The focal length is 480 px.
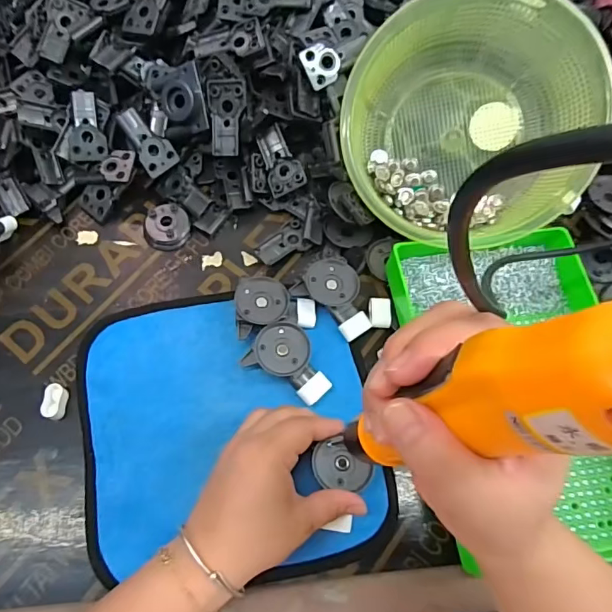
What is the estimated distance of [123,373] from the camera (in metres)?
0.37

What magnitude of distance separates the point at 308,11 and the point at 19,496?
45.9 cm

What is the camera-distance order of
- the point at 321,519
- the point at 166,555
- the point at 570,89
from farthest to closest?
the point at 570,89
the point at 321,519
the point at 166,555

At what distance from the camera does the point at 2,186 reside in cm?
40.4

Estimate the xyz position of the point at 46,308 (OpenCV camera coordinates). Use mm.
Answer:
(-224, 3, 389)

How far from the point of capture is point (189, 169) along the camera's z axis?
1.474 feet

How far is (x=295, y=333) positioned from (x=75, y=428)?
0.18 m

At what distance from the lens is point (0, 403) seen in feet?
1.16

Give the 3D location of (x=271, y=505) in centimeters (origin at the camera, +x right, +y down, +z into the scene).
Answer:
(-2.2, 12.0, 28.2)

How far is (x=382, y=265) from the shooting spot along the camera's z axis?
434 mm

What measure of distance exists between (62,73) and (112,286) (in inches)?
7.91

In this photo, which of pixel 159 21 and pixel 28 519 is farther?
pixel 159 21

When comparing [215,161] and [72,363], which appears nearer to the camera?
[72,363]

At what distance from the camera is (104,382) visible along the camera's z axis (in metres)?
0.36

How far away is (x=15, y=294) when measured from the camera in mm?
393

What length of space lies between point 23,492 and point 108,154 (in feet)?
0.96

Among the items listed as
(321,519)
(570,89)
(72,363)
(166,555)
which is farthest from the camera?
(570,89)

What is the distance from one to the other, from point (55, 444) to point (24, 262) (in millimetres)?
169

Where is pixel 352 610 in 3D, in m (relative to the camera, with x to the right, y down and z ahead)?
(0.028, 0.204, 0.317)

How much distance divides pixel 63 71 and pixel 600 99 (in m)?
0.44

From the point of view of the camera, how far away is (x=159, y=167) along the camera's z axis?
0.43 m

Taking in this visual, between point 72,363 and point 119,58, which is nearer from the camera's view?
point 72,363

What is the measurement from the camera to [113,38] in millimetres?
418
